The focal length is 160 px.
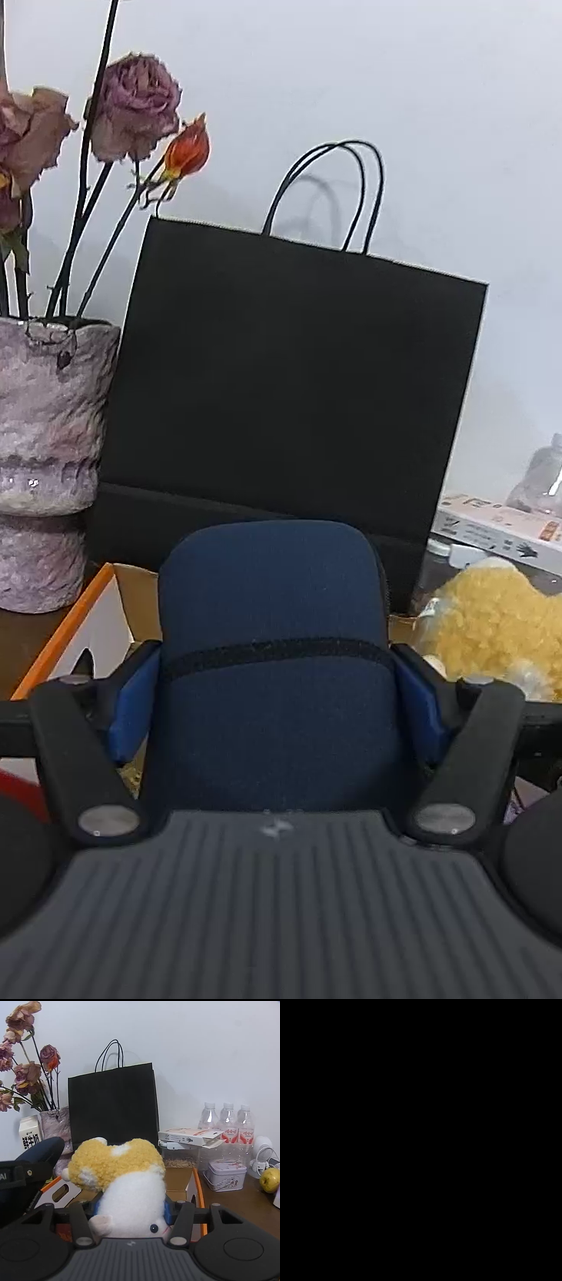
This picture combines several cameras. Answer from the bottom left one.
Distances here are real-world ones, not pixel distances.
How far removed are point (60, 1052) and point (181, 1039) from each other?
0.442 metres

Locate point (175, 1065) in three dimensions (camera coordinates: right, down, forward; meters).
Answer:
(0.110, -0.237, 0.453)

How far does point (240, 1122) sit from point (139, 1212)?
47.2 centimetres

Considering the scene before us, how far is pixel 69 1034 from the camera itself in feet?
1.549

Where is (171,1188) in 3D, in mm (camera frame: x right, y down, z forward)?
(85, 120, 398)

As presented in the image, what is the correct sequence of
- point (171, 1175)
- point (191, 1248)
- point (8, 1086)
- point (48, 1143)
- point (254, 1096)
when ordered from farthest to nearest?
point (8, 1086), point (254, 1096), point (171, 1175), point (48, 1143), point (191, 1248)

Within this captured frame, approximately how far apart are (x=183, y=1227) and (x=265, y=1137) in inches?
20.66

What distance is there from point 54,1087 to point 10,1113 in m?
0.333

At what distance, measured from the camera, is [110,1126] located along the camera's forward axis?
1.377 feet

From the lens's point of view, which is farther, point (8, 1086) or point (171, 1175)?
point (8, 1086)

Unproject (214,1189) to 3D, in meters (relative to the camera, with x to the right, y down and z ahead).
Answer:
(0.199, 0.124, 0.376)

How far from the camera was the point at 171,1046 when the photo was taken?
0.437 meters

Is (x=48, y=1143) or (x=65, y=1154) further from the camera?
(x=65, y=1154)

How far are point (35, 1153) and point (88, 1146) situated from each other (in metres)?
0.070

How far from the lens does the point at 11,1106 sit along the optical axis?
0.388m

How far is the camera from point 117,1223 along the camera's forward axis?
0.082 meters

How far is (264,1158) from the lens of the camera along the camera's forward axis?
1.323 ft

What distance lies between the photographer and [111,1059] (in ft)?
1.579

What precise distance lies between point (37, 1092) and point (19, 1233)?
457 mm

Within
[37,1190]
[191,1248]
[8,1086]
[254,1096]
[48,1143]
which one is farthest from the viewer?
[8,1086]

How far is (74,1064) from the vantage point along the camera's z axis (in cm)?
50.2

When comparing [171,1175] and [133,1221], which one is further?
[171,1175]

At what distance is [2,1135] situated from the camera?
0.658m
